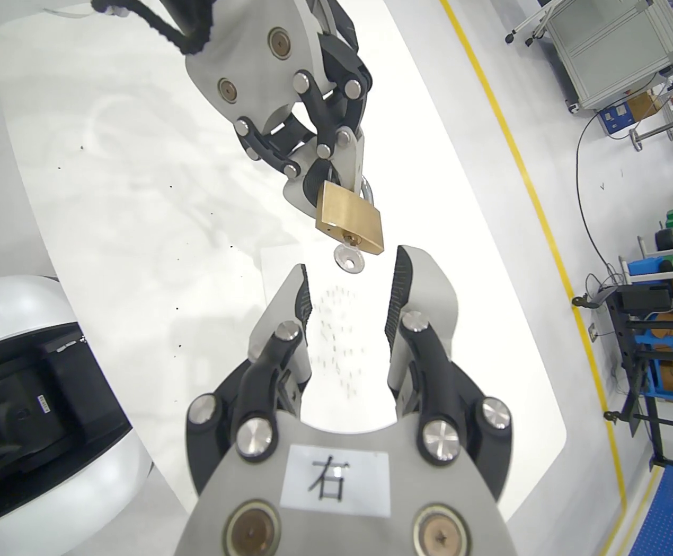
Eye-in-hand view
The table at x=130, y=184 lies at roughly 0.27m from the camera.
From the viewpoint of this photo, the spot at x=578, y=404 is 1.68m away.
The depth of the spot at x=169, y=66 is 0.29m.
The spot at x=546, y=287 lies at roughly 1.67m from the camera.
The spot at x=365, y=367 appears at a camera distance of 0.35m.
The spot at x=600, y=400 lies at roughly 1.79m from the camera.
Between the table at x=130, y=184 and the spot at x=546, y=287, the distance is 2.20m.
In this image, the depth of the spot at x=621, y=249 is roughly 2.20m.
